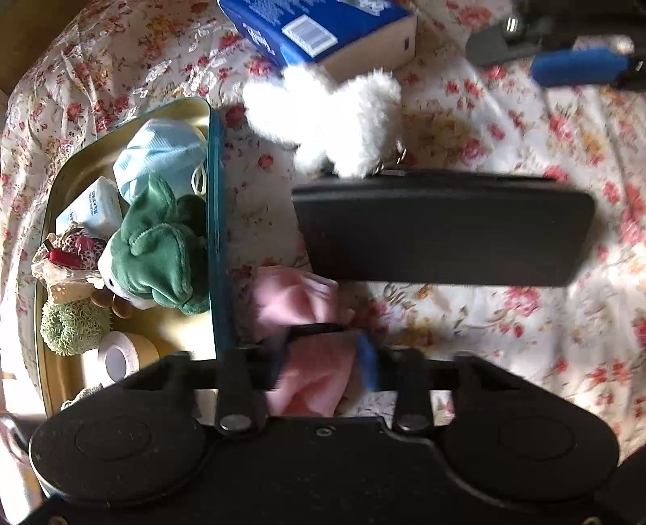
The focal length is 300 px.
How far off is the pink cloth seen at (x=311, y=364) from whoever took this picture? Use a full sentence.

The pink cloth seen at (x=311, y=364) appears at a camera distance of 5.5 inches.

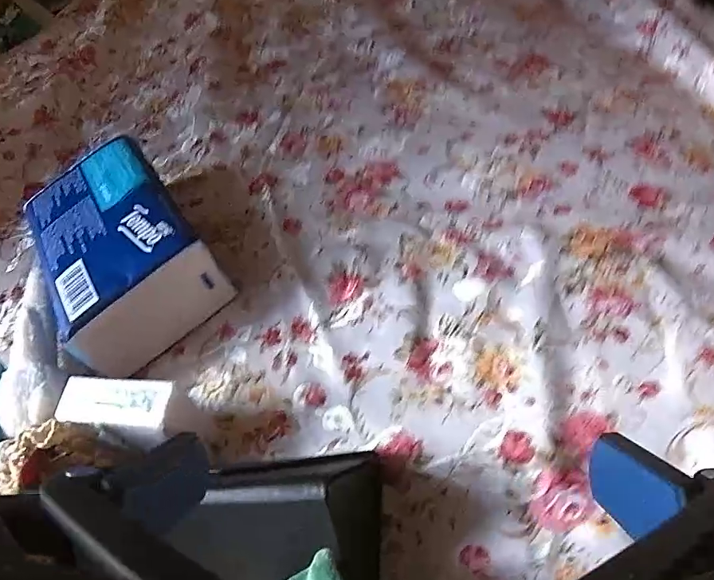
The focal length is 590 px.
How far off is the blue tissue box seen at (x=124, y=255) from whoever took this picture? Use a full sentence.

The blue tissue box seen at (x=124, y=255) appears at a camera distance of 12.4 inches.

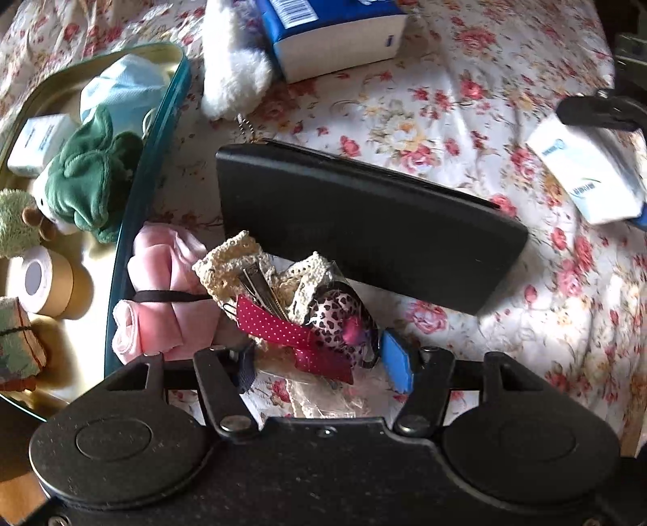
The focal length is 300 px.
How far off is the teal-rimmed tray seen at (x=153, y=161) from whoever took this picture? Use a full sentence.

The teal-rimmed tray seen at (x=153, y=161) appears at a camera distance of 6.4 inches.

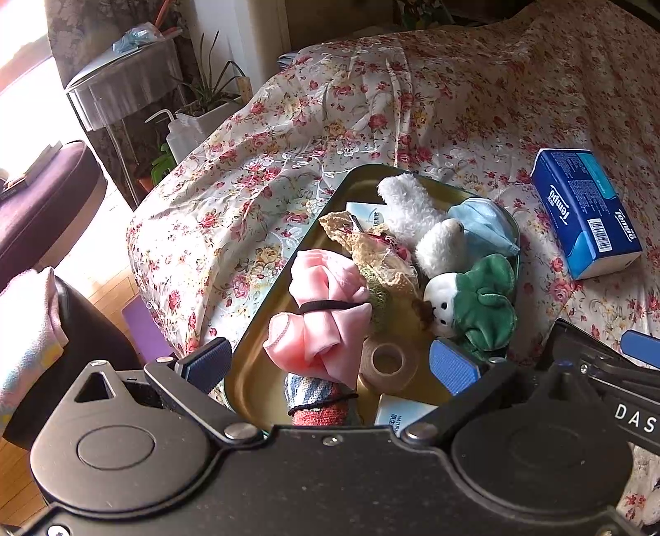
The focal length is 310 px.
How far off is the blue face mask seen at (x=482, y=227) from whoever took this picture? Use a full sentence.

The blue face mask seen at (x=482, y=227) appears at a camera distance of 10.8 inches.

